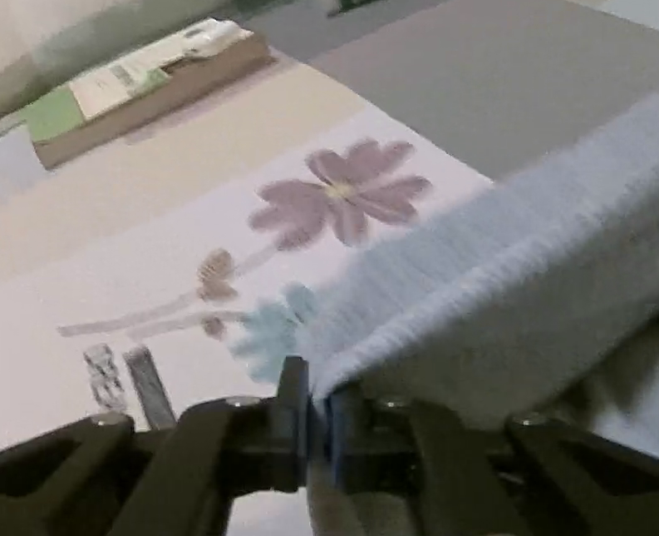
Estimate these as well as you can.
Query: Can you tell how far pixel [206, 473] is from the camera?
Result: 8.0 cm
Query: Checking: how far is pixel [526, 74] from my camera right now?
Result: 43.1 cm
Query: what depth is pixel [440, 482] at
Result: 8.2 cm
